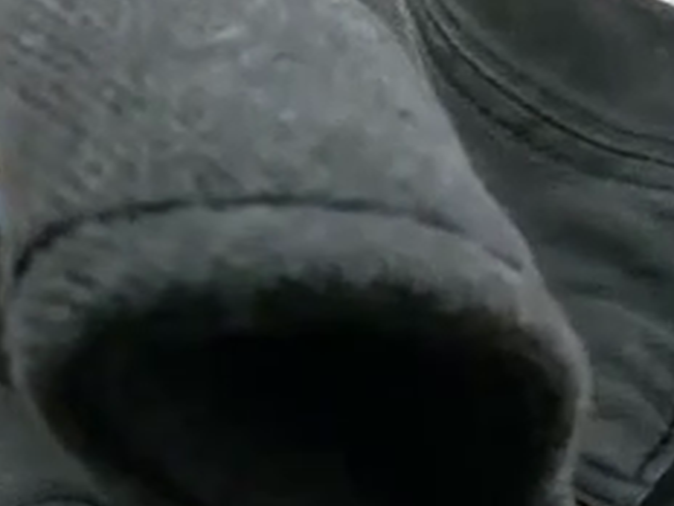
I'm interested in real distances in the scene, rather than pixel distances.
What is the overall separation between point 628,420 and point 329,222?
0.106 meters

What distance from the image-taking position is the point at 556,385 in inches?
3.06

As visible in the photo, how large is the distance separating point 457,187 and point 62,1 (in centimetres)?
3.8

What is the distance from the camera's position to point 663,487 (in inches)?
6.38

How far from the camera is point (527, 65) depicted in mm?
169

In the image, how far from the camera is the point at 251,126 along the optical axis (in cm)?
7.4

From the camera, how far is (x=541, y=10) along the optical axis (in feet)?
0.555

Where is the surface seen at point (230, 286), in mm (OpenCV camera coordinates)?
(-8, 2, 68)

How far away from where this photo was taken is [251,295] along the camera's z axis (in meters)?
0.069

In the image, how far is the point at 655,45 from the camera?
0.568ft

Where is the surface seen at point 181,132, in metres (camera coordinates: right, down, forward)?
(-0.012, -0.009, 0.073)

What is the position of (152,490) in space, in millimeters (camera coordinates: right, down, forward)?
(-15, 19, 76)

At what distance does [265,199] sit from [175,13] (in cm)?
2.2

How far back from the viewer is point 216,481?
79 millimetres

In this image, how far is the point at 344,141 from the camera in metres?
0.076
